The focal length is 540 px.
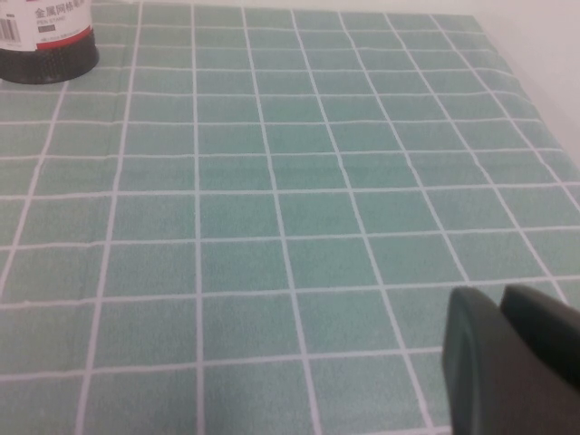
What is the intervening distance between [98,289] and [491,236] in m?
0.254

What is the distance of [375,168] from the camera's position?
0.413m

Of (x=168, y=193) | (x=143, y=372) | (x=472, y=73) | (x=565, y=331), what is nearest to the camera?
(x=565, y=331)

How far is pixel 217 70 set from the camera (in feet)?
1.616

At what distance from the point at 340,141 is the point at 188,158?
0.123 m

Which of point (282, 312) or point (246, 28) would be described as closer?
point (282, 312)

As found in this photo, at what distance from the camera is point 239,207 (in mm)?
356

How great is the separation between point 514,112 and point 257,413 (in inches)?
14.99

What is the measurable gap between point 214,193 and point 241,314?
10.3 cm

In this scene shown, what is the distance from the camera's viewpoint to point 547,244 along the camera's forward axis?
374 mm

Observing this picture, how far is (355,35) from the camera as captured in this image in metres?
0.572

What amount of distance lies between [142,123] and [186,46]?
5.48 inches

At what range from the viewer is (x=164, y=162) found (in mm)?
379

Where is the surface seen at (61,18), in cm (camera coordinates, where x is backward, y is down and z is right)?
(-41.5, -15.5, -16.7)

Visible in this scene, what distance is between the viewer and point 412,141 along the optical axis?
1.462ft

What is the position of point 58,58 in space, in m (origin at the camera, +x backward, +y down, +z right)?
(-0.430, -0.129, -0.175)

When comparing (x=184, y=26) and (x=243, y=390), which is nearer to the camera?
(x=243, y=390)

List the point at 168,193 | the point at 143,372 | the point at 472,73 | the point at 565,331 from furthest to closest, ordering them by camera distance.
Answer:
the point at 472,73 > the point at 168,193 > the point at 143,372 > the point at 565,331

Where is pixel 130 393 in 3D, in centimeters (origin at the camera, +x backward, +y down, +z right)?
(-24.7, 7.7, -6.8)

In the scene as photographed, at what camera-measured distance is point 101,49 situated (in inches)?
19.30

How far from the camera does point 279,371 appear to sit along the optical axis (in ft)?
0.877
